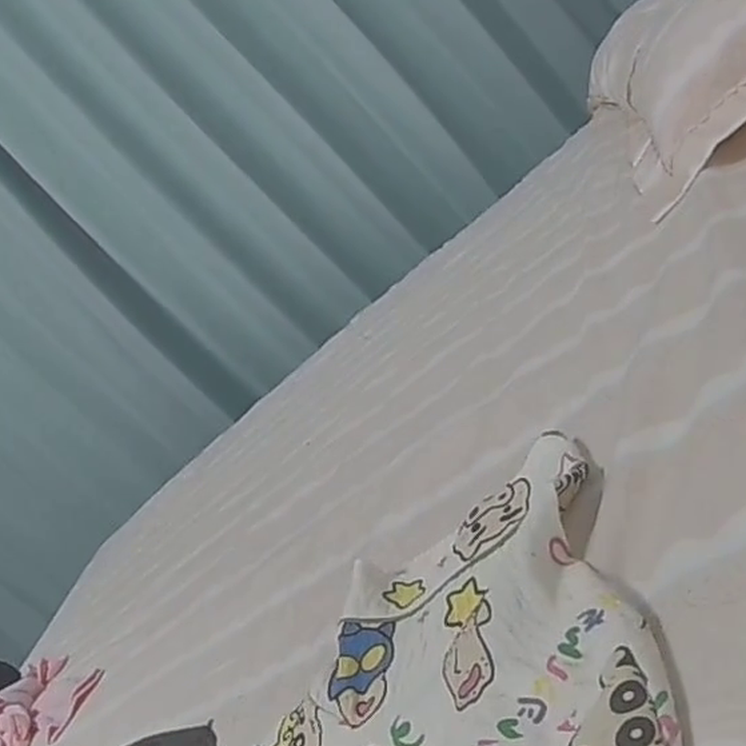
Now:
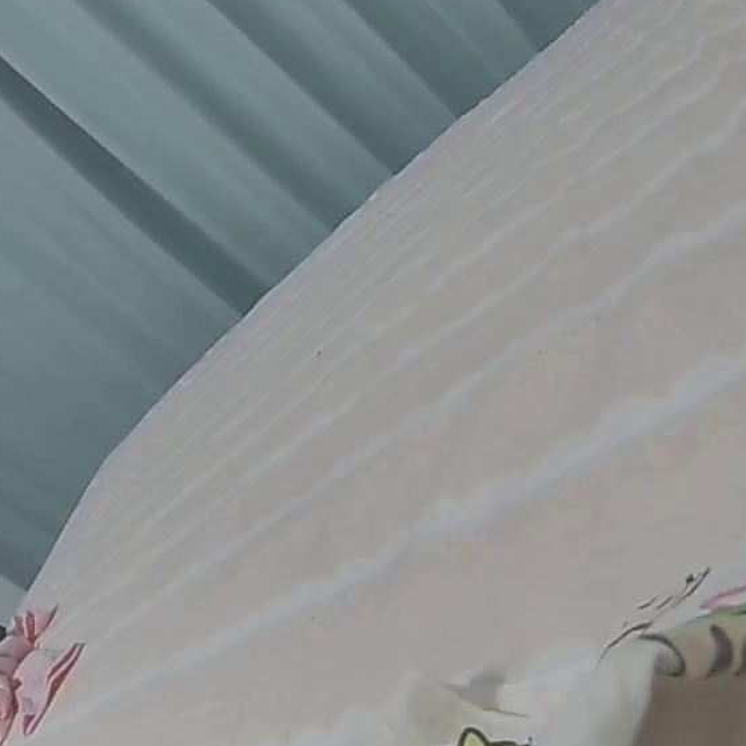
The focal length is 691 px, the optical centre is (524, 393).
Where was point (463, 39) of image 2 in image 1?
[431, 181]
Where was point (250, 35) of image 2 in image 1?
[249, 172]
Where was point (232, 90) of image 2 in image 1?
[232, 218]
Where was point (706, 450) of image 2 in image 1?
[516, 474]
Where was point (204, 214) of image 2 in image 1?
[202, 324]
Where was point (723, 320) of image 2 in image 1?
[539, 410]
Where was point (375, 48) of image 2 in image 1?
[356, 188]
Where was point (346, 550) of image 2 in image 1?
[325, 557]
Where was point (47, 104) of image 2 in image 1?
[66, 219]
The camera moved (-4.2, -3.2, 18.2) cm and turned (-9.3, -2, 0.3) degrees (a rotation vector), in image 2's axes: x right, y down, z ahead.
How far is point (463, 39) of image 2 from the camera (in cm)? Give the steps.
In image 1: (431, 181)
Lens distortion: too large to triangulate
Depth by eye ~ 118.8 cm
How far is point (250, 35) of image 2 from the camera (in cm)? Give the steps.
In image 1: (249, 172)
Lens distortion: too large to triangulate
Depth by eye ~ 116.8 cm
